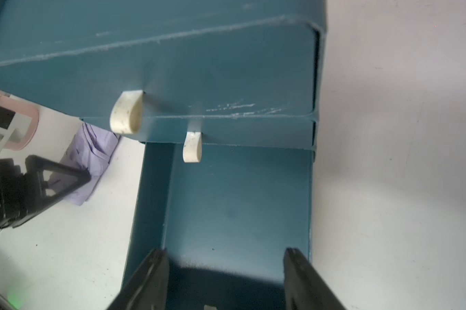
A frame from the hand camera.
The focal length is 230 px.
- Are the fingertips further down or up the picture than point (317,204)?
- down
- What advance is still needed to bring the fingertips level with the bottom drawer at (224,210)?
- approx. 14.3 centimetres
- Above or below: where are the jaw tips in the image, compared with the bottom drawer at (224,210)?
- below
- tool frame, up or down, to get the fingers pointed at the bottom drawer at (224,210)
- down
